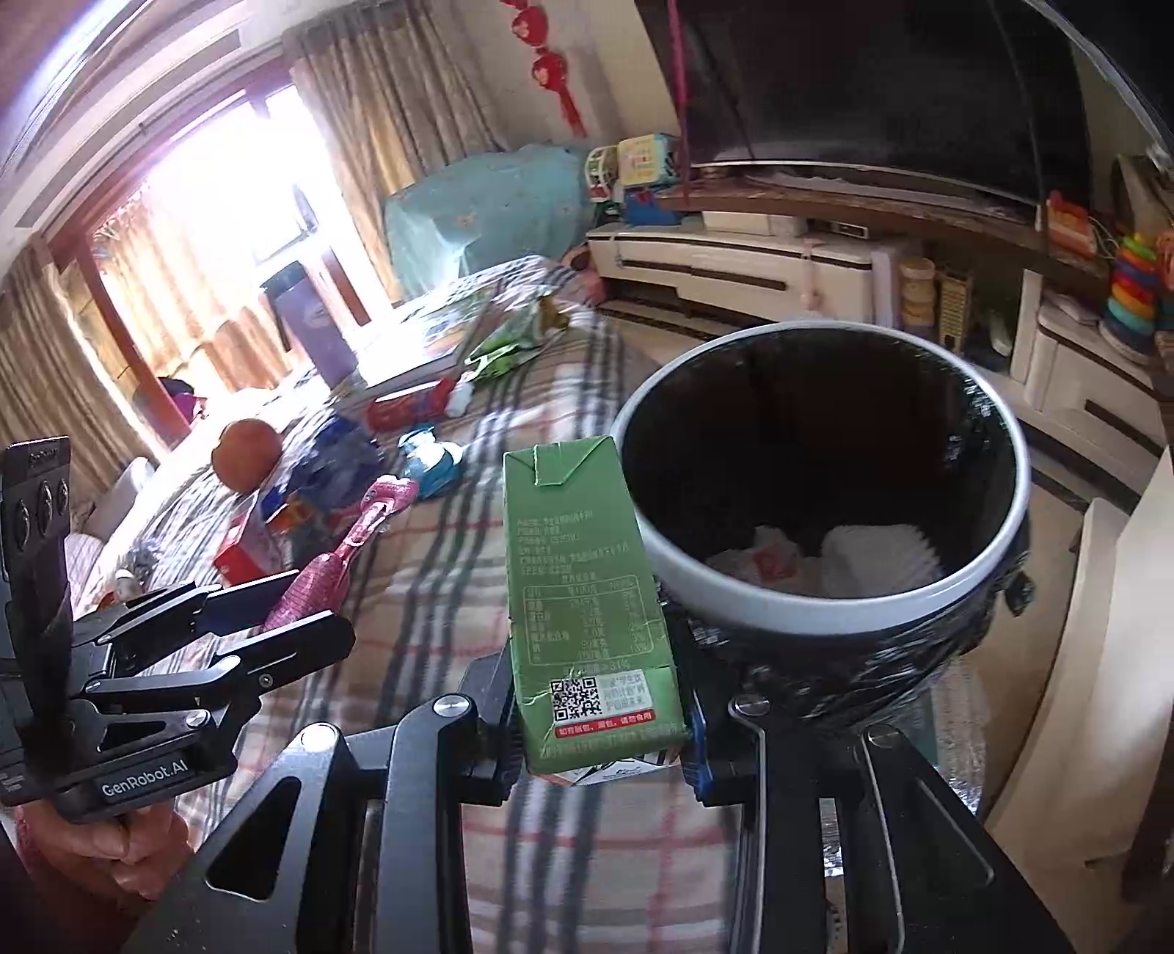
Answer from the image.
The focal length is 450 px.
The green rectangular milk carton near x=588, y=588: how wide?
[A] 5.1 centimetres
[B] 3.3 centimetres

B

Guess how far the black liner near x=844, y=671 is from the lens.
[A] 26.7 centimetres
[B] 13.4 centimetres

B

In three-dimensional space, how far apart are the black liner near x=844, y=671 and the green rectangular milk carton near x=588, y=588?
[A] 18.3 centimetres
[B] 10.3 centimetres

B

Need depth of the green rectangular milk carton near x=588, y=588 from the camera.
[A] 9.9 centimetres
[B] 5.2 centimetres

A

